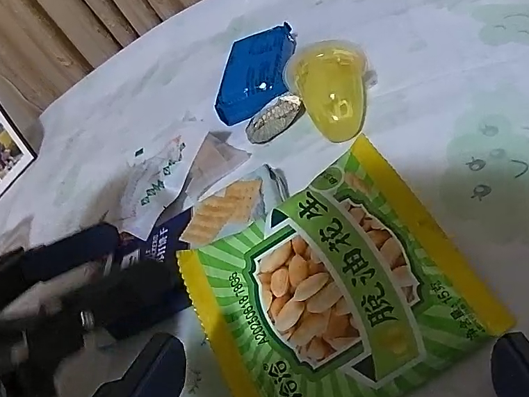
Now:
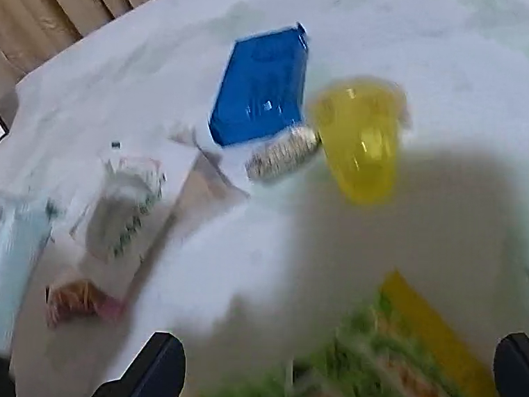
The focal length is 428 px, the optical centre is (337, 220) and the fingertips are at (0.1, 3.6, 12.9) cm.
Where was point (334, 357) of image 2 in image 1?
[305, 206]
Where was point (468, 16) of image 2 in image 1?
out of view
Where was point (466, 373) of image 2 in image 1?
[416, 221]
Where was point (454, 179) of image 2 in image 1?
[410, 110]
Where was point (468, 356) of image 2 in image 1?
[419, 206]
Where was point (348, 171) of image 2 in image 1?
[323, 116]
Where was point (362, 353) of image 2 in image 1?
[328, 202]
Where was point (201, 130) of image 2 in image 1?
[210, 117]
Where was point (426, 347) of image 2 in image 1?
[384, 197]
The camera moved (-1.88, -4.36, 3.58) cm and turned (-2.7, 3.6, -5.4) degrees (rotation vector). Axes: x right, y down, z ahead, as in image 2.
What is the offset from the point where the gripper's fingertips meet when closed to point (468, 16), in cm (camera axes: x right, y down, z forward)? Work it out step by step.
Same point in image 1: out of view, so can't triangulate
Estimated depth ≈ 24.0 cm
Right of the camera ≈ 8.3 cm
Down from the camera ≈ -12.9 cm
Offset = (right, down, depth) - fingertips = (8.3, -12.9, 24.0) - (0.1, 3.6, 12.9) = (8.2, -16.5, 11.1) cm
Between the fingers? no
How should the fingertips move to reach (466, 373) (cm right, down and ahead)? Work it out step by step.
Same point in image 1: (416, 221)
Lens distortion: too large to triangulate
Estimated depth ≈ 11.0 cm
Right of the camera ≈ 3.6 cm
Down from the camera ≈ 4.3 cm
Offset = (right, down, depth) - fingertips = (3.6, 4.3, 11.0) - (0.1, 3.6, 12.9) = (3.5, 0.7, -1.9) cm
Between the fingers? maybe
